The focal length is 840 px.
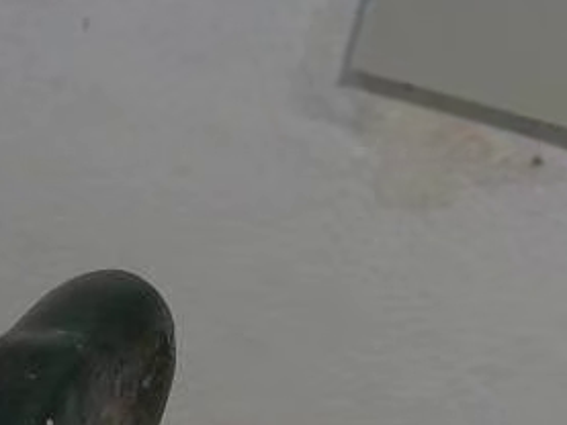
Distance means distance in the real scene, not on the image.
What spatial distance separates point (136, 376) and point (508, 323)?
0.329m

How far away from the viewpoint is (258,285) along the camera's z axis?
0.405 m

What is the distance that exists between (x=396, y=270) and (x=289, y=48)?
0.114m

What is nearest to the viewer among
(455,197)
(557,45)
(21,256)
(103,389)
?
(103,389)

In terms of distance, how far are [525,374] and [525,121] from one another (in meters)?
0.131

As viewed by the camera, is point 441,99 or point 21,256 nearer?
point 441,99

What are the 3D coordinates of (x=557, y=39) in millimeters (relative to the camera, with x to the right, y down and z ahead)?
(114, -72, 339)

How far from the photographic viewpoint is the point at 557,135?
1.166ft

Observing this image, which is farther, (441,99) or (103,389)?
(441,99)

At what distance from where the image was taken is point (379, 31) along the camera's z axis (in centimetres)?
35.1

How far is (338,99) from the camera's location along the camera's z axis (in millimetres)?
365

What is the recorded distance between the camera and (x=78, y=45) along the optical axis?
1.235 ft

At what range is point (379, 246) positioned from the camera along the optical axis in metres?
0.388

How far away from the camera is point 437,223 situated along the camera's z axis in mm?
379

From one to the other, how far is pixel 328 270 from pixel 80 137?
0.129m

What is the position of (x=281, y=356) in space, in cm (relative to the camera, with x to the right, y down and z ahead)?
(0.0, 7.2, 41.8)

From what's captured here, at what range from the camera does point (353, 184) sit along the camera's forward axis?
1.244 ft

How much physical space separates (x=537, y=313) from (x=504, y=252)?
37 millimetres

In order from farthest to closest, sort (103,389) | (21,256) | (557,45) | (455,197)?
(21,256) > (455,197) > (557,45) > (103,389)

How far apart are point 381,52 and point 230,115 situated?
2.88 inches

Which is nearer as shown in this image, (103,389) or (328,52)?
(103,389)

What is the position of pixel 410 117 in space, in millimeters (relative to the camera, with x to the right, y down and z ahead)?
(56, -42, 363)

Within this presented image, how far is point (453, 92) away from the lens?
0.356m
